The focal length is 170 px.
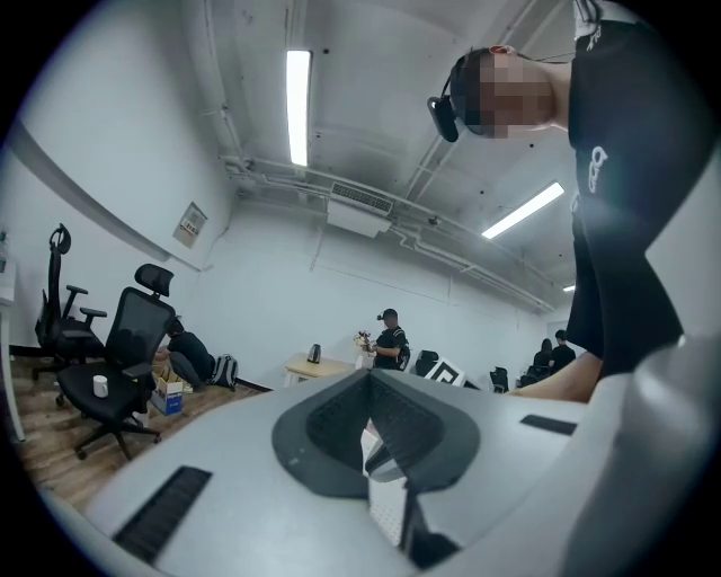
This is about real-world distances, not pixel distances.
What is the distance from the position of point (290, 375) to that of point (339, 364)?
929 millimetres

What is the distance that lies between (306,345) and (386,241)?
2316 mm

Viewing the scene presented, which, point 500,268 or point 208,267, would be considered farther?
point 500,268

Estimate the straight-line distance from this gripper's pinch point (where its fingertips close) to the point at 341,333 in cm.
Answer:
260.8

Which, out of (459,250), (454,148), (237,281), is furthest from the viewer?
(459,250)

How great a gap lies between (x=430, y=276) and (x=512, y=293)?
2182 mm

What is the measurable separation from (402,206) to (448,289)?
72.51 inches

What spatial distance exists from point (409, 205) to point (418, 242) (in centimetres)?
69.2

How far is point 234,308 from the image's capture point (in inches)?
90.88

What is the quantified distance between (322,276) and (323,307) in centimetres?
50.4

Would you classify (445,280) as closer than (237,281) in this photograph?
No

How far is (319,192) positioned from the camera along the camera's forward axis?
250.1 cm

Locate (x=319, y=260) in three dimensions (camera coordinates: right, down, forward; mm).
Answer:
(-746, -446, 2806)

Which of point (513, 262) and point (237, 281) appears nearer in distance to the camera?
point (237, 281)

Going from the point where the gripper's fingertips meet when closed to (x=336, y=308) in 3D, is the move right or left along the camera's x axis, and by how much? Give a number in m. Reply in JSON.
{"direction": "left", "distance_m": 0.442}

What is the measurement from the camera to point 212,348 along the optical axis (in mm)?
2060

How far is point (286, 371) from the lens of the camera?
4.712ft

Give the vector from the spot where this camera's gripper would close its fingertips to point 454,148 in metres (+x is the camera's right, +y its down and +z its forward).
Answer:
(1.087, -1.730, 1.451)

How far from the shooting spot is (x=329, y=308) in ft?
8.719

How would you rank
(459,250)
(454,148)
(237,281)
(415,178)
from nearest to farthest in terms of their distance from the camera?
(454,148)
(415,178)
(237,281)
(459,250)

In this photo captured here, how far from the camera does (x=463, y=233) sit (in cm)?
297.0

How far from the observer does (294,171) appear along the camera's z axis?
2318mm

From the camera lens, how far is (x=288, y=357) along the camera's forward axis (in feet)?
7.692

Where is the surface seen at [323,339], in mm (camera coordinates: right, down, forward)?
(-611, 813, 2525)

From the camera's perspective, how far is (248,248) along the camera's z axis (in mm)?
2572

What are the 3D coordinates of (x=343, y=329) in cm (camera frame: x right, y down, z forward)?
(-32.2, 67.0, 262.1)

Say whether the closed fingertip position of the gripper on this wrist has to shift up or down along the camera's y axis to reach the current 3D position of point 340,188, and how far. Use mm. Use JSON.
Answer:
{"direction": "up", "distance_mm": 1413}
